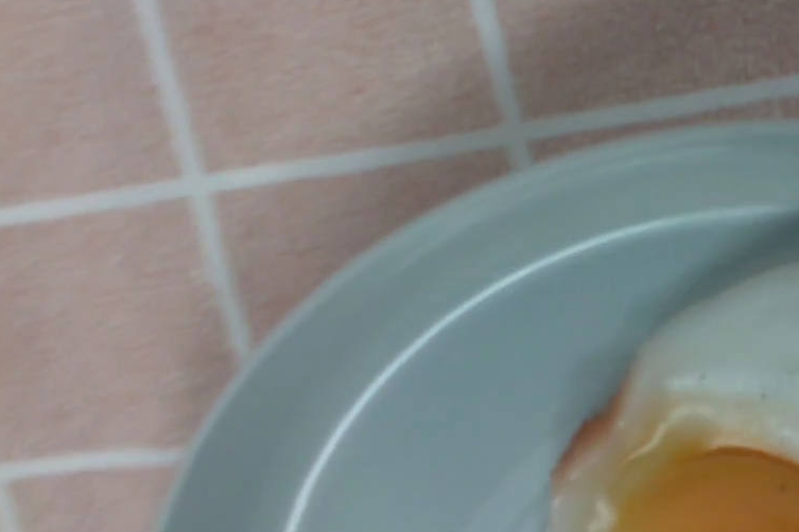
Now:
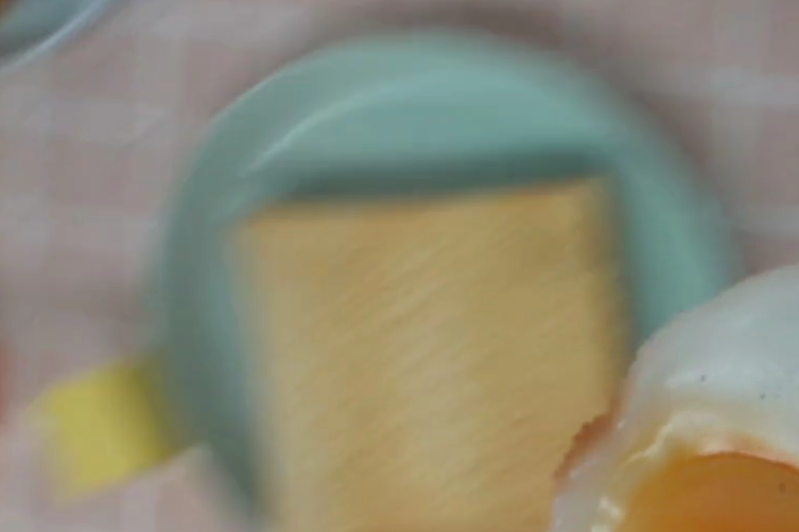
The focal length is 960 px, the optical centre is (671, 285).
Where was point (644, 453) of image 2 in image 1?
moved
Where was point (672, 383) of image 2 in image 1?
moved
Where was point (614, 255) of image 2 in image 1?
out of view
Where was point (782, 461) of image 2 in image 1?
moved
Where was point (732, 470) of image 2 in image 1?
moved
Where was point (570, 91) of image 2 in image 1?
out of view
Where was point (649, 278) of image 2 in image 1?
out of view
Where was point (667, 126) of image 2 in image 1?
out of view
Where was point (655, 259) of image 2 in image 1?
out of view
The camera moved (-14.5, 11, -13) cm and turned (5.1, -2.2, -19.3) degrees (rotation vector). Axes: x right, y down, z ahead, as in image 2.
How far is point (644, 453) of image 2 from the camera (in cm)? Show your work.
In image 1: it moved, so can't triangulate
Depth by eye ≈ 11.9 cm
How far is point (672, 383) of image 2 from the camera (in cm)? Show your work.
In image 1: it moved, so can't triangulate
Depth by eye ≈ 12.1 cm
